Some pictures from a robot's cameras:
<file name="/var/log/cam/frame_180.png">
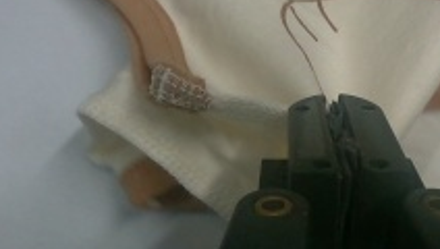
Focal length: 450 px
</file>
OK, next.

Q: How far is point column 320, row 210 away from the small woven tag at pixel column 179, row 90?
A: 4.9 cm.
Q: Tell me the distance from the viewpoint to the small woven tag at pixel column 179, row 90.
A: 11.1 cm.
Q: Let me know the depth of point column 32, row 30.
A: 15.9 cm.
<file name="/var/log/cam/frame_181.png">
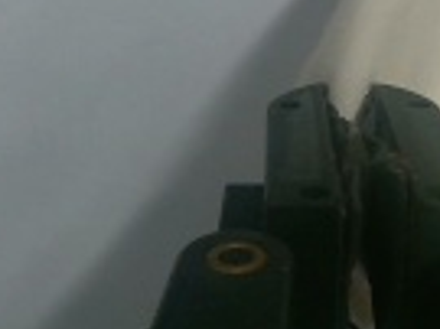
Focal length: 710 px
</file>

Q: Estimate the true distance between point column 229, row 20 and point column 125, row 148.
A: 4.0 cm.
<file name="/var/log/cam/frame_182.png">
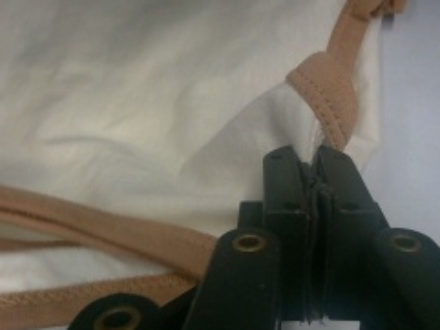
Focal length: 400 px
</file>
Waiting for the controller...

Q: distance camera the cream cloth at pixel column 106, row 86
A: 16.3 cm.
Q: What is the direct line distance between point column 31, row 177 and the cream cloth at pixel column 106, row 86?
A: 4.7 cm.
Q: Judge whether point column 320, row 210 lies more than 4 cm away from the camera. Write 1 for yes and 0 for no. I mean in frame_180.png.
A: 1
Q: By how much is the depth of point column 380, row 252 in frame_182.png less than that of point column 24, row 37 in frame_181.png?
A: 10.1 cm.
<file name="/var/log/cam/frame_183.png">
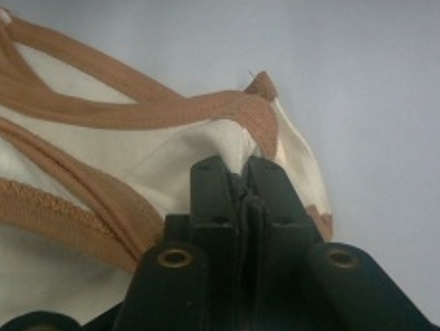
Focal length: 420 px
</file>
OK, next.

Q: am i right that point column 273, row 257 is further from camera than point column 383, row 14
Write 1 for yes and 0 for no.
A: 0
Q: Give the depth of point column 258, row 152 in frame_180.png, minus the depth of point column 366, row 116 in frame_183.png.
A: -5.4 cm.
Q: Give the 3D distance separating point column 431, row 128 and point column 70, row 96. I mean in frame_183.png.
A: 14.2 cm.
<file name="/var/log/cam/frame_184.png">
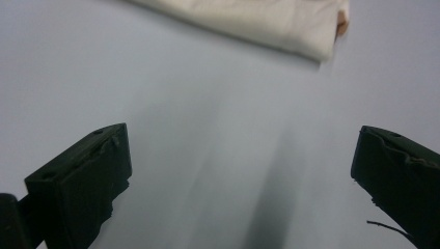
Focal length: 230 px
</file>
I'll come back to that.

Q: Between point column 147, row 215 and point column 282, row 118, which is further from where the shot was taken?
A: Point column 282, row 118.
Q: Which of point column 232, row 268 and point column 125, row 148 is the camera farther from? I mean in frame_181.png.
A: Point column 125, row 148.
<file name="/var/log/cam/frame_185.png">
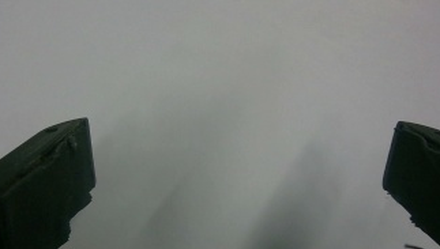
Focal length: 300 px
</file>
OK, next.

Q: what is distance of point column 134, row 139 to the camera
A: 13.8 cm.
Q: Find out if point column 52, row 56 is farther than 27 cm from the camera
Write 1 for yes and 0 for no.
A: 0
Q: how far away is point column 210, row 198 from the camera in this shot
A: 12.6 cm.
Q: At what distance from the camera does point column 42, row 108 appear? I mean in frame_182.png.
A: 16.2 cm.
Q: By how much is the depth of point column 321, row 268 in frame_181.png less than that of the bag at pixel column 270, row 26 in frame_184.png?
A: 10.0 cm.
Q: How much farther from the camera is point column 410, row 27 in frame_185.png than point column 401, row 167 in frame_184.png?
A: 11.7 cm.
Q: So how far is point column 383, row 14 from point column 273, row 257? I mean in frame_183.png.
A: 14.4 cm.
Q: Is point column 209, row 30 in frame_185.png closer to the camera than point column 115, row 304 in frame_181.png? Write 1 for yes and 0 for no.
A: 0
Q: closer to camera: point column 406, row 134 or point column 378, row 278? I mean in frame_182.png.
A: Point column 378, row 278.
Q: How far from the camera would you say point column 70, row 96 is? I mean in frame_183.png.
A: 16.8 cm.
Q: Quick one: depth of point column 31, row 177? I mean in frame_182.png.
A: 13.7 cm.
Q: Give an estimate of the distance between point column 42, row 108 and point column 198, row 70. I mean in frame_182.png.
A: 6.3 cm.
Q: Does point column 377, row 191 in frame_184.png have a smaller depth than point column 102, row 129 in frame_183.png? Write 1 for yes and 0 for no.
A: 1
